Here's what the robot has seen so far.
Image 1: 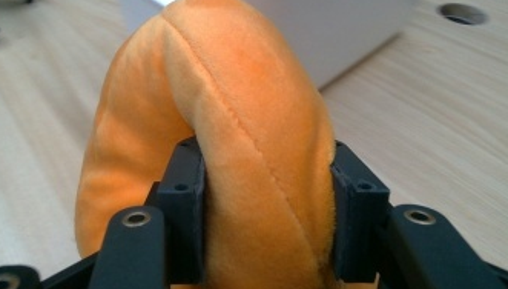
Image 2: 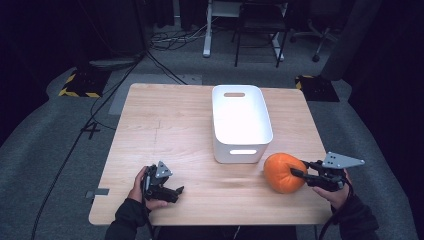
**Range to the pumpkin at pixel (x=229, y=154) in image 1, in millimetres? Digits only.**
76

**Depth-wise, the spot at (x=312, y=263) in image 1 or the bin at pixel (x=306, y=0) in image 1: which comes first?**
spot at (x=312, y=263) in image 1

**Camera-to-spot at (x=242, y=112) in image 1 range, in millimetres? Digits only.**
77

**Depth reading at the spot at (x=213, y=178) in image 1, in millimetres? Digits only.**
78

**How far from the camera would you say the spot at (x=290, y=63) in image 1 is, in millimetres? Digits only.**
88

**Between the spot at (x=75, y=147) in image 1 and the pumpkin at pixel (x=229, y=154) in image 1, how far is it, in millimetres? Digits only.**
206

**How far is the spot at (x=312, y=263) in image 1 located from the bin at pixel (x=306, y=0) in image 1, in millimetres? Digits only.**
169

